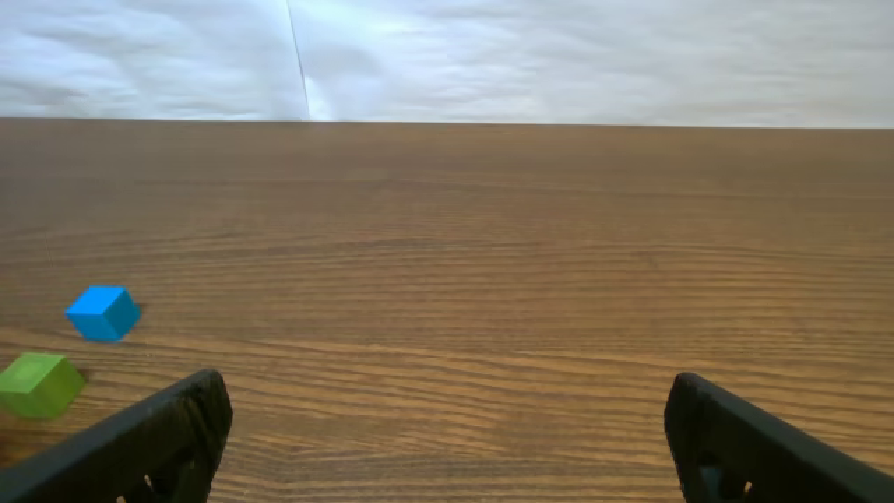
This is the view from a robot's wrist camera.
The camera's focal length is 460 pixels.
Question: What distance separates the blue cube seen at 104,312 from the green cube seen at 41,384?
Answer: They're about 2.3 inches apart.

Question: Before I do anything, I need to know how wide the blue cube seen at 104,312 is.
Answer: Around 1.6 inches, I'd say.

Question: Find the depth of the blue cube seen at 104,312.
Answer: Close to 11.8 inches.

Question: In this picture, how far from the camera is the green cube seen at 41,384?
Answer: The depth is 9.9 inches.

